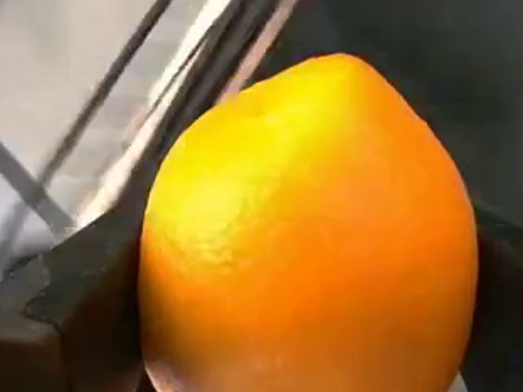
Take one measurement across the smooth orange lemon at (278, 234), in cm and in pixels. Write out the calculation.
Real size: about 5.0 cm
Endpoints: (142, 234), (476, 234)
Apparent size = 476 - 142 = 334 px
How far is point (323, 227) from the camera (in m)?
0.072
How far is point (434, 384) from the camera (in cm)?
7.8
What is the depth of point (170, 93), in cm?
33.7
